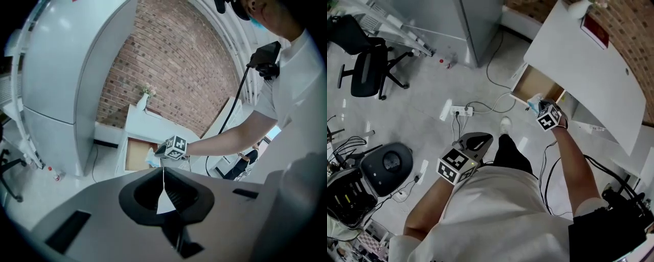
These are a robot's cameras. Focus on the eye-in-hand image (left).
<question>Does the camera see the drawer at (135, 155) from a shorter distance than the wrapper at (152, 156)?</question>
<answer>no</answer>
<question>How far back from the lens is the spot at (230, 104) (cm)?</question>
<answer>approximately 159.3 cm</answer>
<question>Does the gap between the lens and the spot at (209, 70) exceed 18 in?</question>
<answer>yes</answer>
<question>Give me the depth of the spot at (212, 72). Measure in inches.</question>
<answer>approximately 44.9 in</answer>
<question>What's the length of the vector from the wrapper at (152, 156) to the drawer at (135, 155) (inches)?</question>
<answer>approximately 13.3 in</answer>
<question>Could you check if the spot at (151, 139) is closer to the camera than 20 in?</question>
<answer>no</answer>
